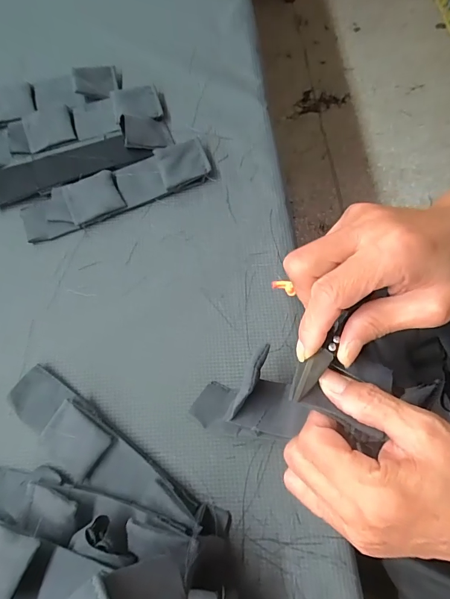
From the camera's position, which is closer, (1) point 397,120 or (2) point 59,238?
(2) point 59,238

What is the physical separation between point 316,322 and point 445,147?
1.425 m

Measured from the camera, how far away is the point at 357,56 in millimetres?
1441

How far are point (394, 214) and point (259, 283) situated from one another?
0.587 feet

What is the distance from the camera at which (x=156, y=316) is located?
1.109 ft

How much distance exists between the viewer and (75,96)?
0.412 m

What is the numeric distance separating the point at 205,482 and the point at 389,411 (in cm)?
18.1

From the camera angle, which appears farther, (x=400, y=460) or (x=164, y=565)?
(x=164, y=565)

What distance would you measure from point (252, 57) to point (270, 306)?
30.3 centimetres

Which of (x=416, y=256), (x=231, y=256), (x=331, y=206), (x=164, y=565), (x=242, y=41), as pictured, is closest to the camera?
(x=416, y=256)

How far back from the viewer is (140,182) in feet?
1.237

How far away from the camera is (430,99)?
4.376 ft

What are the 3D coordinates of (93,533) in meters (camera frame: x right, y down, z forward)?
(-0.089, 0.157, 0.246)

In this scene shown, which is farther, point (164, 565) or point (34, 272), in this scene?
point (34, 272)

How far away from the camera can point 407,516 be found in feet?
0.504

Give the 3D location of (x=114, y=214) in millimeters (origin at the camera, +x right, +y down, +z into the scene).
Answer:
(-113, -87, 375)

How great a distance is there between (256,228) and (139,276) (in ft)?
0.408

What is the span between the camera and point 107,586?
18.8 centimetres

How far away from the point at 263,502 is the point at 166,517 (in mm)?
78

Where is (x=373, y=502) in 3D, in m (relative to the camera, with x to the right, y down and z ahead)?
(0.064, 0.087, 0.157)

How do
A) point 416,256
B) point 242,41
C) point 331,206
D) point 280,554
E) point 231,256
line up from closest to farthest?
point 416,256 → point 280,554 → point 231,256 → point 242,41 → point 331,206

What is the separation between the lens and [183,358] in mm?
327

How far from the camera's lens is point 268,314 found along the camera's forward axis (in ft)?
1.098
